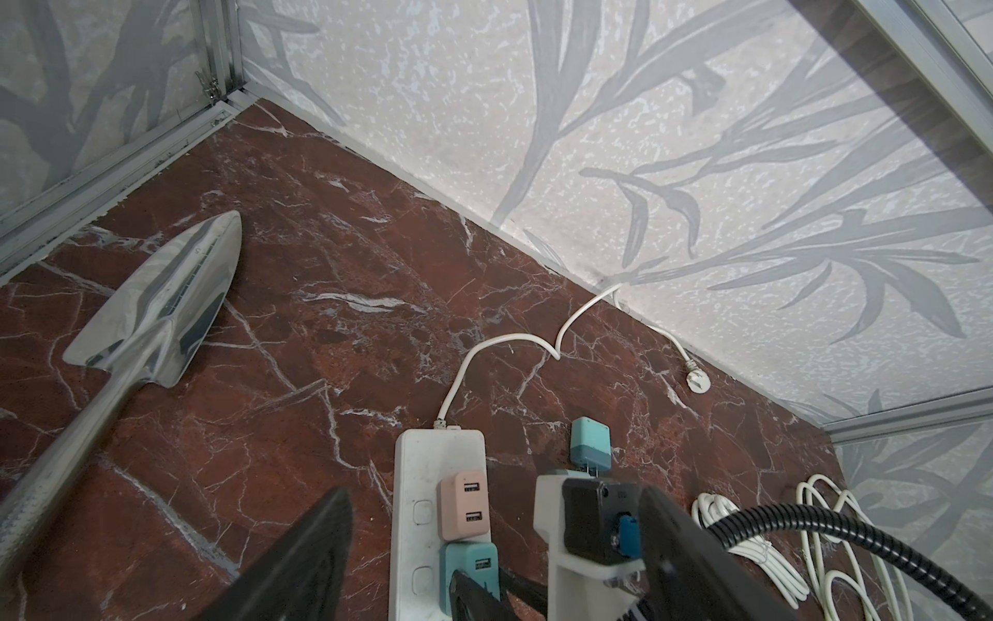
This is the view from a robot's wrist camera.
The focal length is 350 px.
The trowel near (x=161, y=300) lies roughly 324 mm from the fingertips.
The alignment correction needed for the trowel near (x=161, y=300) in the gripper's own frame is 264 mm left and 31 mm down.
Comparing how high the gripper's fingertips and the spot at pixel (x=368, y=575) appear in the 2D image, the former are higher.
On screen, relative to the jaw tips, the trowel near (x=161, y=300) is higher.
